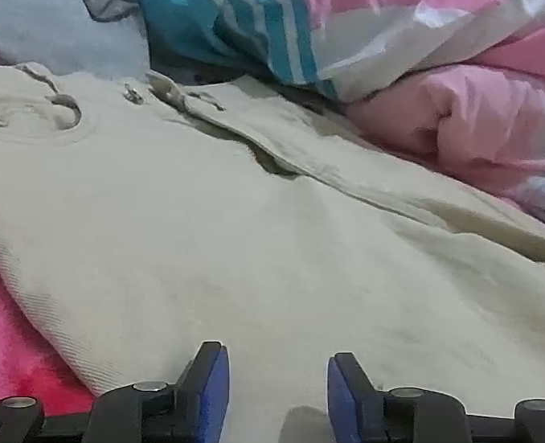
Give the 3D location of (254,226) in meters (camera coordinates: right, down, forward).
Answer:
(-0.008, 0.002, 0.253)

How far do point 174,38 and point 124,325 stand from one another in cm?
39.6

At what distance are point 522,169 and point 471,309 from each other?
353 mm

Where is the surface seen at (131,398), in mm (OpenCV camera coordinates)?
(-24, 30, 97)

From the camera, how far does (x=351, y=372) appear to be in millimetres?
124

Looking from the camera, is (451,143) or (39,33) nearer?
(39,33)

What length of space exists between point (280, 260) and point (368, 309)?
0.038 m

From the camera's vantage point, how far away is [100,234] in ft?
0.601

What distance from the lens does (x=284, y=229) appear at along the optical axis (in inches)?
10.43

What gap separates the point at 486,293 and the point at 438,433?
0.194 meters

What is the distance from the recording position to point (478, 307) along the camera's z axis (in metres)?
0.258

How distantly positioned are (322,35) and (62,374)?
1.475ft

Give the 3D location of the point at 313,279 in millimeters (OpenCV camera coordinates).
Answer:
(16, 22, 228)

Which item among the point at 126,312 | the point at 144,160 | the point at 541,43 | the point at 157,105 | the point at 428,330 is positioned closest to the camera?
the point at 126,312

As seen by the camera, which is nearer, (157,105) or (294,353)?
(294,353)

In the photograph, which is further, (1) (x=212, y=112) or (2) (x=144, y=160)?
(1) (x=212, y=112)

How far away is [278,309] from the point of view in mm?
195

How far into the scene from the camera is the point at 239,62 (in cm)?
54.4

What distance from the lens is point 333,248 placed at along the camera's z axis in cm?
26.1

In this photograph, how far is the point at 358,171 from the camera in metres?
0.376

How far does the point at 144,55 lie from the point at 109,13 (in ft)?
0.168

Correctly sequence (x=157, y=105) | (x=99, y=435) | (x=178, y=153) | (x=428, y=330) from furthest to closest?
(x=157, y=105) > (x=178, y=153) > (x=428, y=330) > (x=99, y=435)

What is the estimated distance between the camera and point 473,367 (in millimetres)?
208
